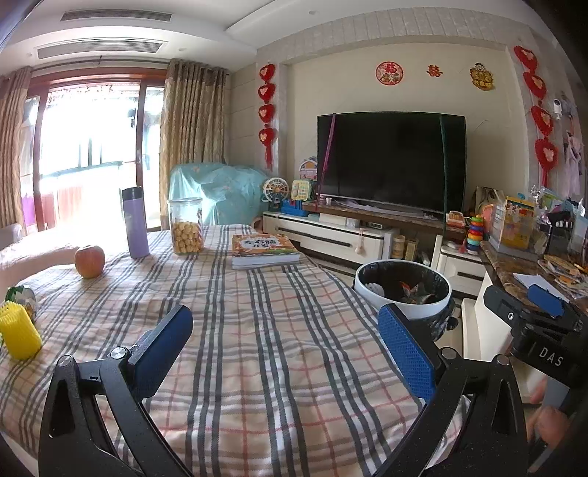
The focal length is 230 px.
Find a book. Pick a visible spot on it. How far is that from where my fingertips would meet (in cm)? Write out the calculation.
Where the fingertips would meet: at (282, 300), depth ≈ 13.1 cm
Book: at (254, 250), depth ≈ 54.9 cm
Forward = object depth - fingertip depth = 54.9 - 13.1 = 41.8 cm
Right of the fingertips ≈ -7.0 cm
Down from the fingertips ≈ -1.2 cm
Distance = √(forward² + right² + down²) = √(41.8² + (-7.0)² + (-1.2)²) = 42.4 cm
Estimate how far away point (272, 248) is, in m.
0.567
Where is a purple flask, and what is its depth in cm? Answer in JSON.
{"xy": [133, 206], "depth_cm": 51.3}
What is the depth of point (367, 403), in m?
0.179
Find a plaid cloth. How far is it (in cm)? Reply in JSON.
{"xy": [284, 379], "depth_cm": 21.8}
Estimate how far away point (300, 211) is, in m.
1.945
